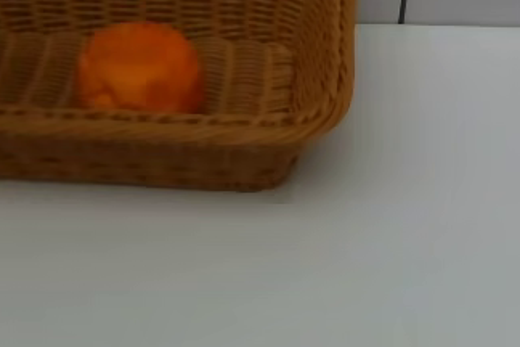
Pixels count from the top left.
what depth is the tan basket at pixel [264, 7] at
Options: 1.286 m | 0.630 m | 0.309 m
0.630 m
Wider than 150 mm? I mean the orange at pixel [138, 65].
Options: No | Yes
No
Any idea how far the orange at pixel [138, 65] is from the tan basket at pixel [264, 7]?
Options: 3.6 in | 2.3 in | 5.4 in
5.4 in
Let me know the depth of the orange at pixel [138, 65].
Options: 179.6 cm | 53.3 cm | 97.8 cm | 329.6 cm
53.3 cm
